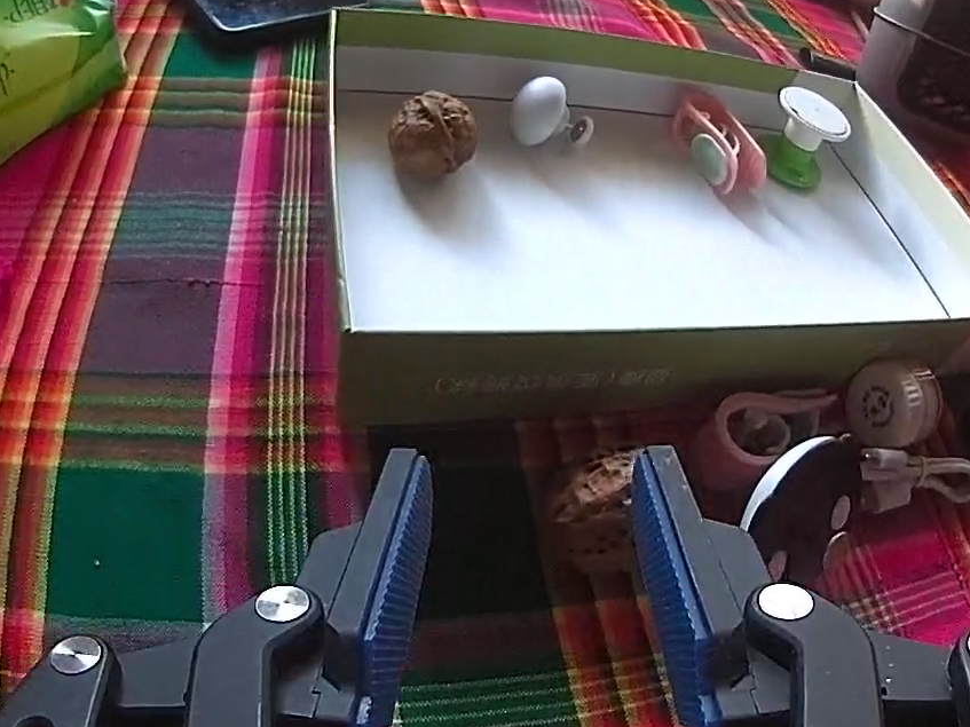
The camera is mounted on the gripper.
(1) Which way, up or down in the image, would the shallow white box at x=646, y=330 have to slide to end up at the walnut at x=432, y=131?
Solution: Up.
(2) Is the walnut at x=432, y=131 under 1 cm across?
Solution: No.
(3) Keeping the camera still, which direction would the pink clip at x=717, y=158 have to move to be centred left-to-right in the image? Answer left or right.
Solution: Left.
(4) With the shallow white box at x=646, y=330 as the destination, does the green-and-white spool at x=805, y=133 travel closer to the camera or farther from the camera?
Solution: Closer.
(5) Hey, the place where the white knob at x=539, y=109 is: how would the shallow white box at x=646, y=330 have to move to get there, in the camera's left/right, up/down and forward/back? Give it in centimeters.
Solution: 2.2 cm left; 7.1 cm up; 8.2 cm forward.
